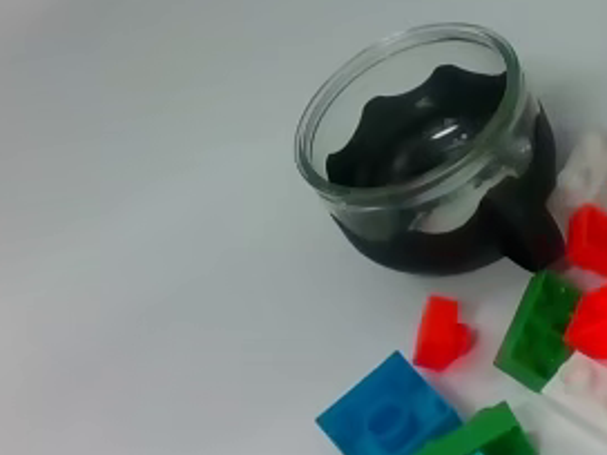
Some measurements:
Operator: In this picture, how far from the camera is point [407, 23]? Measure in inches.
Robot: I'd estimate 20.7in.
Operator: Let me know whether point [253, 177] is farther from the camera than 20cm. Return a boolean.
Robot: True
